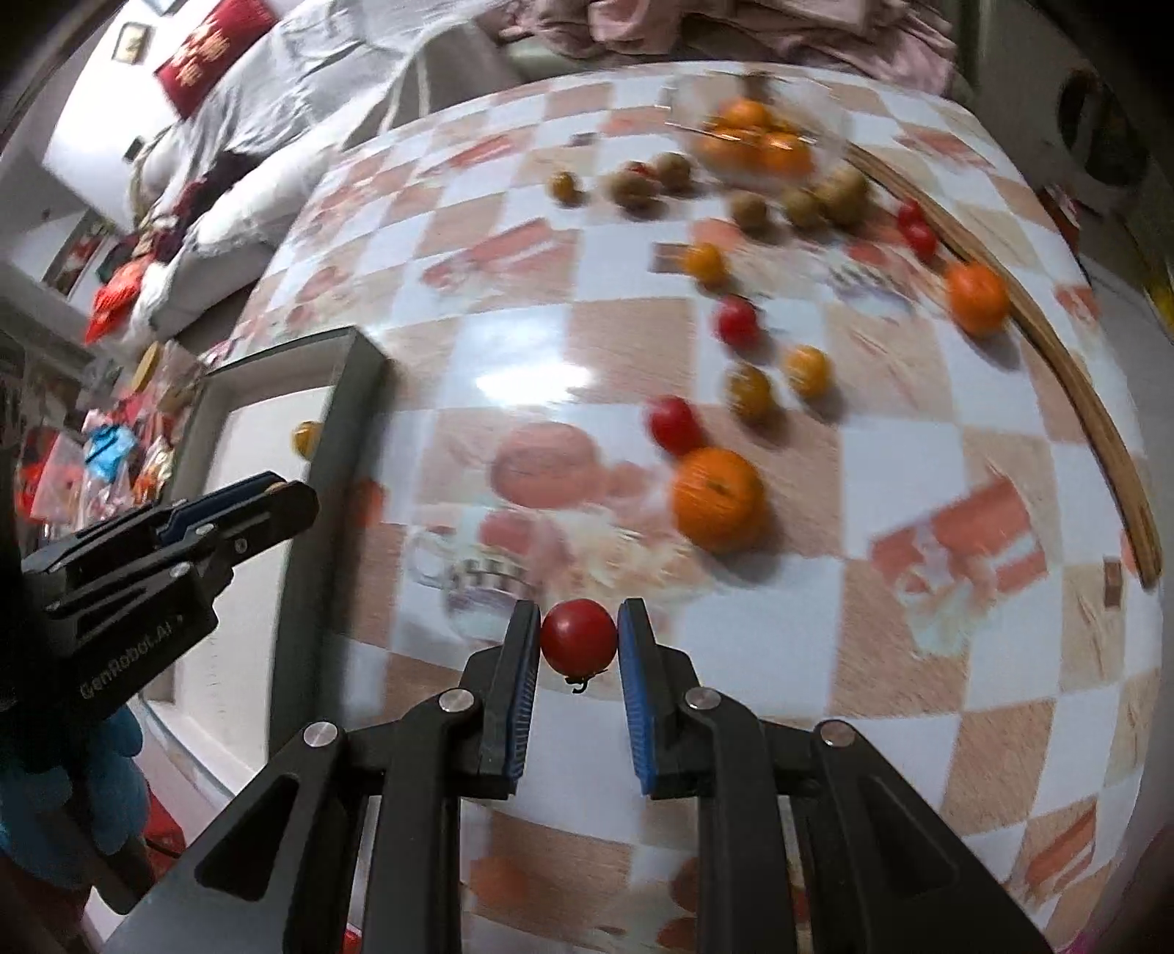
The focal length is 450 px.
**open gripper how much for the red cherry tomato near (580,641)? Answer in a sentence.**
The width across the red cherry tomato near (580,641) works out to 2.1 centimeters.

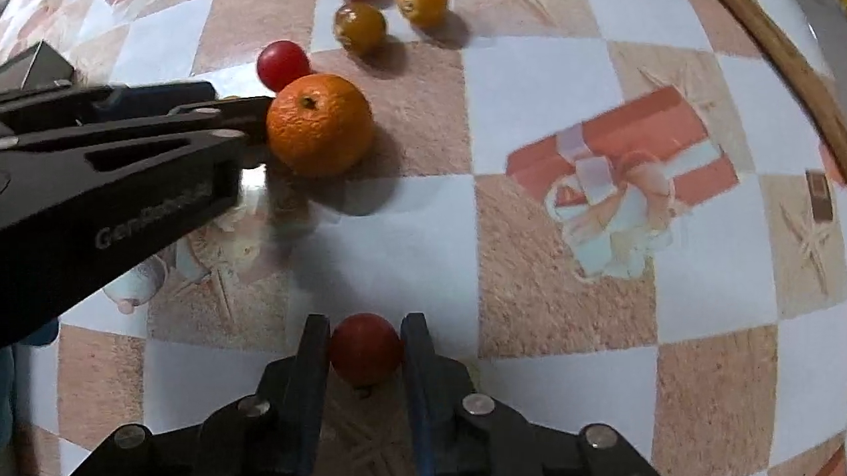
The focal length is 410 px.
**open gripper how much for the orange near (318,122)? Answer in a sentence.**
The width across the orange near (318,122) works out to 3.5 centimeters.

